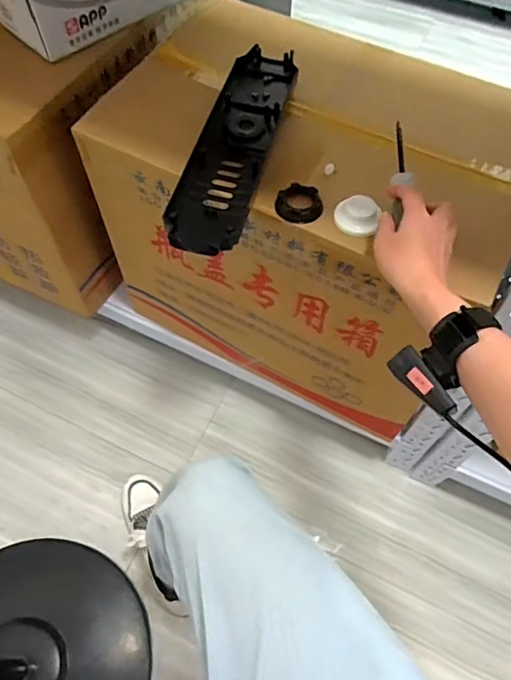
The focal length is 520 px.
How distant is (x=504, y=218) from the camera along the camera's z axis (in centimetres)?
66.1

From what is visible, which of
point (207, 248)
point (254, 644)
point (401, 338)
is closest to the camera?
point (254, 644)

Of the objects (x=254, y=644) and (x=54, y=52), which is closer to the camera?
(x=254, y=644)

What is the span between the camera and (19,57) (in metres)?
0.78

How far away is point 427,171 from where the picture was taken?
0.69 m

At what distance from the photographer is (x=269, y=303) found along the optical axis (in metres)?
0.81

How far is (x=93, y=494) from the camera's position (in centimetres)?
105.6

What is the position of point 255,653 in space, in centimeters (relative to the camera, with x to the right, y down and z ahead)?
(0.0, 27.6, 46.0)

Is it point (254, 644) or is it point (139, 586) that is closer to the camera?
point (254, 644)

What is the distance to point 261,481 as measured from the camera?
107.9 cm

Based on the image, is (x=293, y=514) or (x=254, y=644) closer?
(x=254, y=644)

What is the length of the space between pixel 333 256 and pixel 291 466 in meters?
0.59

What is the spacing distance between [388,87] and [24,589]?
1.00m

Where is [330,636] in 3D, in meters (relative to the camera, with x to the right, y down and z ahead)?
(0.065, 0.254, 0.447)

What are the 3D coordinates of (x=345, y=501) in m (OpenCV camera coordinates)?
(0.185, 0.332, 1.072)

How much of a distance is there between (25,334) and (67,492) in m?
0.42

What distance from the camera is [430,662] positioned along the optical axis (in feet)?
2.95

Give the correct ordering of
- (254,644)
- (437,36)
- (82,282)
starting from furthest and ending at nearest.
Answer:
(437,36), (82,282), (254,644)

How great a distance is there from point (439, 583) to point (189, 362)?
0.69m

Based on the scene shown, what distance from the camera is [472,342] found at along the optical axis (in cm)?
42.8

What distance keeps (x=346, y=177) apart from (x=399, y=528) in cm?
71.2

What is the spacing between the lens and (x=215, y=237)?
1.937ft

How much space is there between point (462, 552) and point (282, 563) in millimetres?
676
